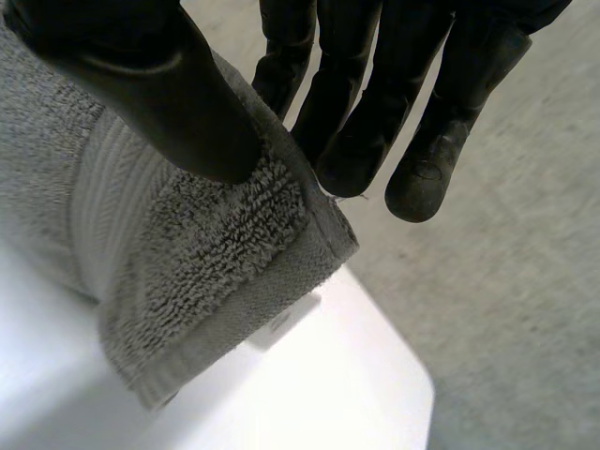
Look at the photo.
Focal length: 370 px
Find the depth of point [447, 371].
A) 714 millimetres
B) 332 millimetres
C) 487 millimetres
A
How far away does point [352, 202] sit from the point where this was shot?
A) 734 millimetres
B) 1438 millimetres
A
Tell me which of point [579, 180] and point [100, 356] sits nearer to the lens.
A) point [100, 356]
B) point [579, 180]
A
